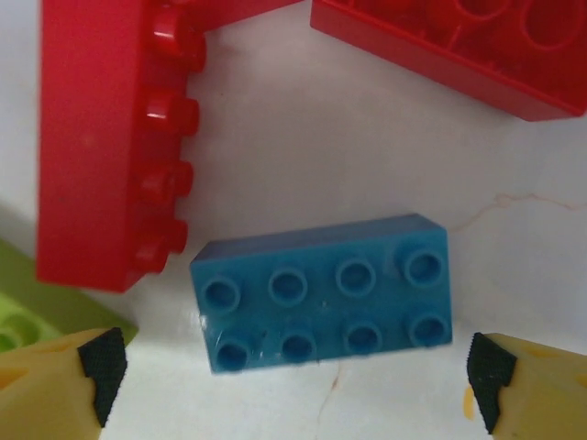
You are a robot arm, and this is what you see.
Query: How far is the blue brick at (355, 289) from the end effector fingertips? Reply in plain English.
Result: Straight-line range from the fingertips to the blue brick at (355, 289): 2.3 centimeters.
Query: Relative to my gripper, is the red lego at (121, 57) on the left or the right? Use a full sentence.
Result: For alignment with the red lego at (121, 57), the direction of travel is left.
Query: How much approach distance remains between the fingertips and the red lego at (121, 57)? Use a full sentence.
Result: Along the gripper's pointing direction, the red lego at (121, 57) lies ahead of the fingertips by 0.5 centimeters.
